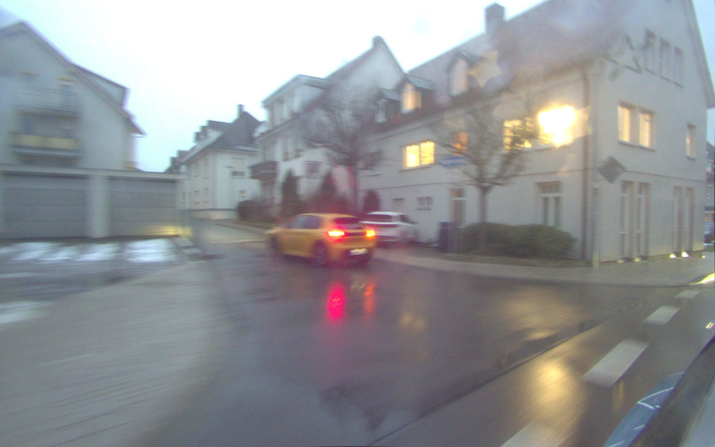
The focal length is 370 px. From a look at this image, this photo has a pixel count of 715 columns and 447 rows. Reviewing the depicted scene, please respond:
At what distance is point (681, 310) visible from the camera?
15.4 meters

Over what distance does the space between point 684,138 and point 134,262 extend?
803 inches

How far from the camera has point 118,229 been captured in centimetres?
1435

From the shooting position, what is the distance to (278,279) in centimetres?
802

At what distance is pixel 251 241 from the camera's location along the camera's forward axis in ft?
51.7

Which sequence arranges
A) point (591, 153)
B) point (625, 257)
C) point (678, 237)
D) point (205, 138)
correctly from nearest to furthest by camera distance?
point (591, 153), point (625, 257), point (678, 237), point (205, 138)

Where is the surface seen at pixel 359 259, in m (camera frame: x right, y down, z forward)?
(0.18, 1.05, 9.97)

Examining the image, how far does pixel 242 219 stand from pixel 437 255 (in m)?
21.5

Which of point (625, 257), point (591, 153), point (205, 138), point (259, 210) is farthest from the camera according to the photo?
point (205, 138)

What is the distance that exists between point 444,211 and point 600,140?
7380 millimetres

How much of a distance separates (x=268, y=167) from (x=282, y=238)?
17.2 meters

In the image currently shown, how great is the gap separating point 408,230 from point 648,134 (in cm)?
963

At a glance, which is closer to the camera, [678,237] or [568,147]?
[568,147]

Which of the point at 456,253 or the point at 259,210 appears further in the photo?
the point at 259,210

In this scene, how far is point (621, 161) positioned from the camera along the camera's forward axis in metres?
10.9

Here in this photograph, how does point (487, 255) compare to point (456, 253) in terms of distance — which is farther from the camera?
point (456, 253)

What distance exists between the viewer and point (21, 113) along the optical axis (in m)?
25.0

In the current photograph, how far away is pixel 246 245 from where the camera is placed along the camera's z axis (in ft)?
48.0

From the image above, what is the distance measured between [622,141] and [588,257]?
396 centimetres

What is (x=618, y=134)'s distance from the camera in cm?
1223

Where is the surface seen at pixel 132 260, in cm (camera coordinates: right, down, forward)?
(-601, 109, 1010)

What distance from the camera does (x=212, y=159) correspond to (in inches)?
1494

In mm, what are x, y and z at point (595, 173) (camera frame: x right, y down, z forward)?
(7649, -1375, 11637)
